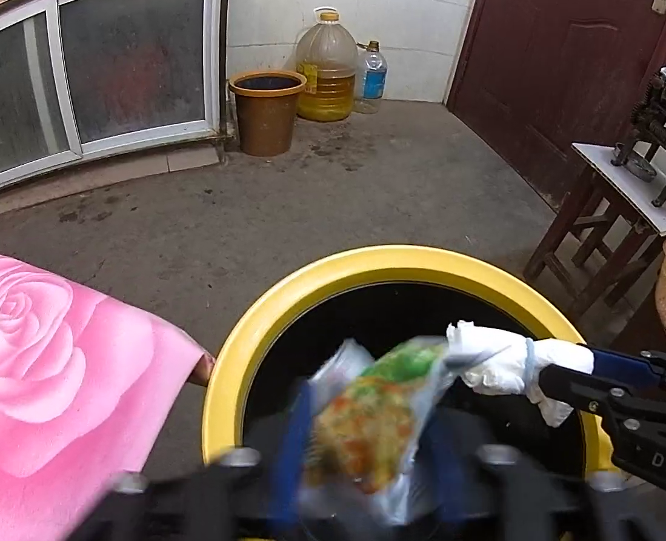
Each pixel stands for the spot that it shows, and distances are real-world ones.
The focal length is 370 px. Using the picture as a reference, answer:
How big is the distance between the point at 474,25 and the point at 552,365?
6.316ft

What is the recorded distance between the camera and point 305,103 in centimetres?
147.8

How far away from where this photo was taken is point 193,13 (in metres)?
0.824

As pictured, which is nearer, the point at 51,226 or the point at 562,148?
the point at 51,226

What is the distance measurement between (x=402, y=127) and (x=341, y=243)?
858mm

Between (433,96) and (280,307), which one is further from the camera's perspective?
(433,96)

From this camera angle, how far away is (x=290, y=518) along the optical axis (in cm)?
6.3

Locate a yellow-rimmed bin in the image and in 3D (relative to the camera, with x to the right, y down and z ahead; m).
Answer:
[269,325], at (-0.041, 0.034, 0.233)

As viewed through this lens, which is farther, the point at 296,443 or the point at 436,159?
the point at 436,159

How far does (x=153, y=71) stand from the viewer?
92.1 centimetres

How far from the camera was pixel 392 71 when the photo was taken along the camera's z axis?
167.9cm

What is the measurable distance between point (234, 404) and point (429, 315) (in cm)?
17.6

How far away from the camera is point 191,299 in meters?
0.832

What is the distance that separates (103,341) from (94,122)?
1157 mm

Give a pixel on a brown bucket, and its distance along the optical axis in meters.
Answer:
[266,112], 1.162 meters

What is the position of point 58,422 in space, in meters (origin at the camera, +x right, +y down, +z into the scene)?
(-0.124, 0.064, 0.122)

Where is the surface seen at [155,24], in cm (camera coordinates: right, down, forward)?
(-52.4, -71.0, 81.0)

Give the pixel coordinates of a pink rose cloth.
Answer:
[2,367]

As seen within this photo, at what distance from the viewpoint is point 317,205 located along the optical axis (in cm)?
111.3

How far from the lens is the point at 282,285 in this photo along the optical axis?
0.821 feet
